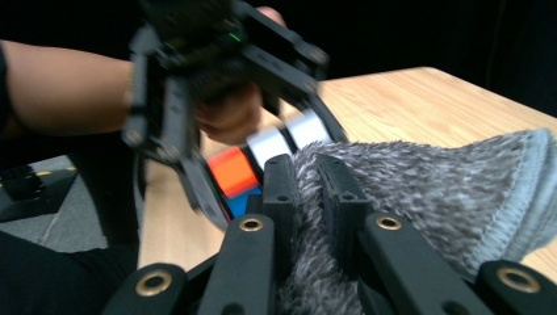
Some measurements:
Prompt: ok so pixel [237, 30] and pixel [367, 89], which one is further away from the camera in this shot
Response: Pixel [367, 89].

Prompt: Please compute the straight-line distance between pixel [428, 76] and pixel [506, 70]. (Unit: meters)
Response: 0.997m.

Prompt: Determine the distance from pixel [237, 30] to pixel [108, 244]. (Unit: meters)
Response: 0.525m.

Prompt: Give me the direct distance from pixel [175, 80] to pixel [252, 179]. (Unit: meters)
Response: 0.071m.

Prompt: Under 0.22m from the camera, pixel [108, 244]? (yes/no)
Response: No.

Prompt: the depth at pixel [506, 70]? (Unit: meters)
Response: 1.261m.

